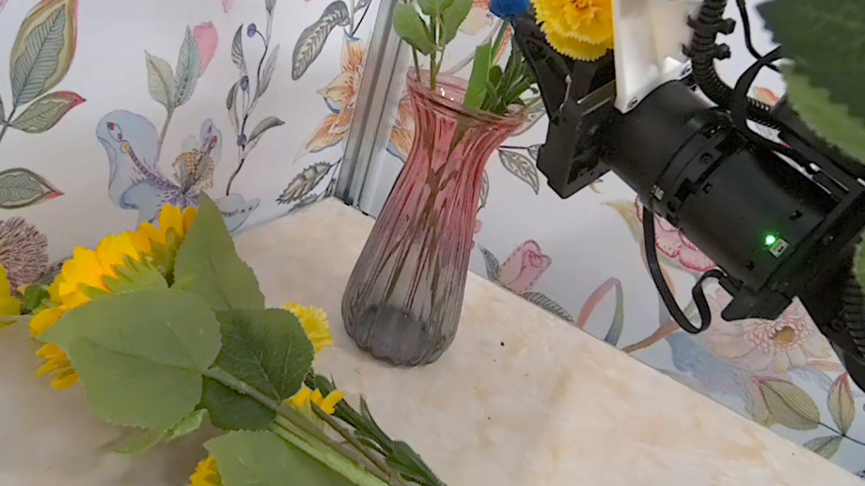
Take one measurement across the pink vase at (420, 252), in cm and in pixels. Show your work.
Real size: about 20.8 cm
Endpoints: (388, 362), (464, 106)
Size in pixels = sqrt((464 - 388)^2 + (362 - 106)^2) = 267 px
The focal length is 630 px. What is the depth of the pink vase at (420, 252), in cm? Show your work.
Distance from the camera = focal length * real size / size in pixels = 630 * 20.8 / 267 = 49.1 cm
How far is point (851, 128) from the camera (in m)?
0.093
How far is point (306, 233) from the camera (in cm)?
69.0
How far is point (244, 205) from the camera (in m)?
0.680
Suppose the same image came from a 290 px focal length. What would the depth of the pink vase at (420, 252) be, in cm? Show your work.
Distance from the camera = focal length * real size / size in pixels = 290 * 20.8 / 267 = 22.6 cm
